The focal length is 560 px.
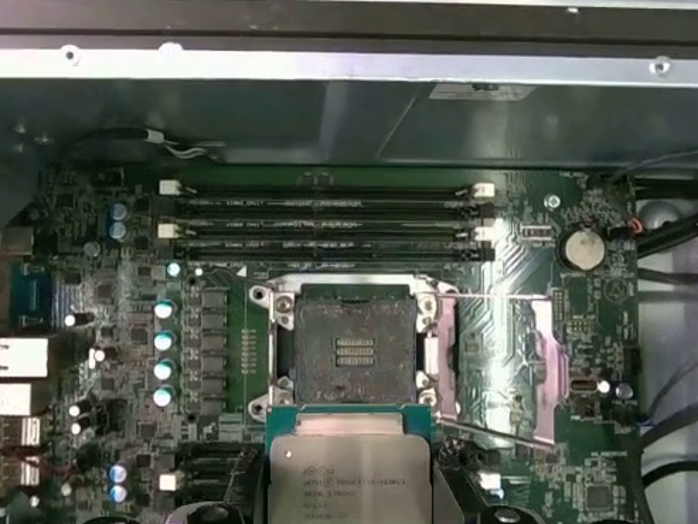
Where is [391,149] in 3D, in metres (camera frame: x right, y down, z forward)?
(0.018, -0.050, 0.249)

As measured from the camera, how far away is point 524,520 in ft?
0.367

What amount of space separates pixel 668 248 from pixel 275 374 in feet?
0.722

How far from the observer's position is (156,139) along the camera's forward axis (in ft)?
0.753

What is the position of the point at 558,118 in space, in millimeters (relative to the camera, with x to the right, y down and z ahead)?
(74, -51, 202)

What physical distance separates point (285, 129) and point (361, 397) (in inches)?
5.30

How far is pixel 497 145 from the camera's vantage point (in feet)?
0.800

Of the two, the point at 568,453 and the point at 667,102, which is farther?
the point at 568,453

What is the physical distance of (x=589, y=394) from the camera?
0.286 m

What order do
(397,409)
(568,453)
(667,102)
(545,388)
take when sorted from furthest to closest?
1. (568,453)
2. (545,388)
3. (667,102)
4. (397,409)

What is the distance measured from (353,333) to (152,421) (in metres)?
0.107

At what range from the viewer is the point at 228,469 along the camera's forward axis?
26.6cm

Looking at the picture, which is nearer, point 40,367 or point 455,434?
point 40,367

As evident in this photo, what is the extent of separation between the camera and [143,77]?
125mm

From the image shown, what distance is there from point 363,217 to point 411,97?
0.345ft

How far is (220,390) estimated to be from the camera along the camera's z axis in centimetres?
26.6

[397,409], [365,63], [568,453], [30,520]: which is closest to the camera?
[365,63]

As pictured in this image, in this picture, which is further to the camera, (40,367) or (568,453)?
(568,453)

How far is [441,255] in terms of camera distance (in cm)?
28.0

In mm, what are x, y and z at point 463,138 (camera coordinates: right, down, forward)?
(47, -51, 232)

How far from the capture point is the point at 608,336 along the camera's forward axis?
0.949ft

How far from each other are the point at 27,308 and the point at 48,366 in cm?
3.6

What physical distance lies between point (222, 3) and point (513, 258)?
0.666 ft
